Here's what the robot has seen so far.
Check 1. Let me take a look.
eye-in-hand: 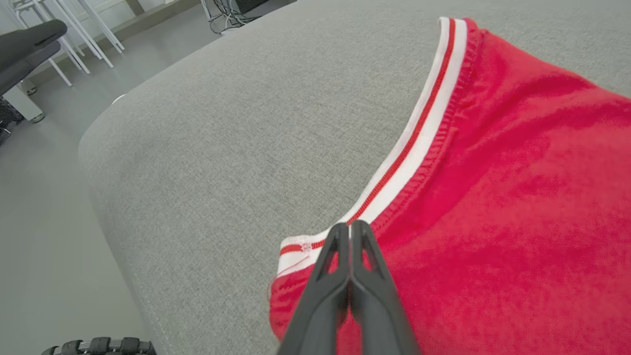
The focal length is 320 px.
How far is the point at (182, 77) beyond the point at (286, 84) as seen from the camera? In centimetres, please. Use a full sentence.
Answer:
Behind the point at (286, 84), at a greater camera distance, sits the point at (182, 77), by 8.6 cm.
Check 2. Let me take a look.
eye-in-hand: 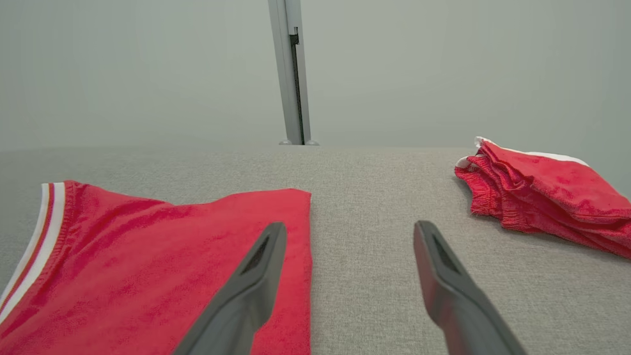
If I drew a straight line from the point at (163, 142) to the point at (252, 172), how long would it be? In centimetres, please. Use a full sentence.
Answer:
The estimated distance from the point at (252, 172) to the point at (163, 142) is 60.9 cm.
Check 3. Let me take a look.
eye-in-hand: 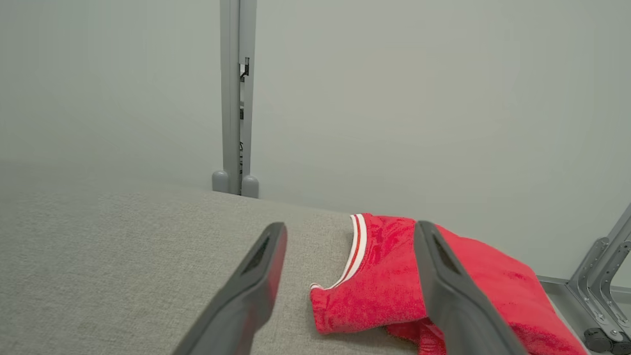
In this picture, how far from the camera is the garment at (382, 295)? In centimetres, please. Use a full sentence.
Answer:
Along the camera's viewing axis, the garment at (382, 295) is 23.9 cm out.
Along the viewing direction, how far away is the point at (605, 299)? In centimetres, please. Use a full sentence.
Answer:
The z-distance from the camera to the point at (605, 299) is 79.9 cm.
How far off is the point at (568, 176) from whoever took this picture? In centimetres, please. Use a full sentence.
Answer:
The point at (568, 176) sits 70.5 cm from the camera.
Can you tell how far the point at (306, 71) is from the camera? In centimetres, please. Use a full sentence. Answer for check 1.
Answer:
Looking through the camera, the point at (306, 71) is about 31.5 cm away.
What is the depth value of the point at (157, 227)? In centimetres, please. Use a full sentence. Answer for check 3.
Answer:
The distance between the lens and the point at (157, 227) is 35.1 cm.
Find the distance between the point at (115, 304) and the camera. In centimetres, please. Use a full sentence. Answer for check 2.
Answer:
The estimated depth of the point at (115, 304) from the camera is 21.0 cm.
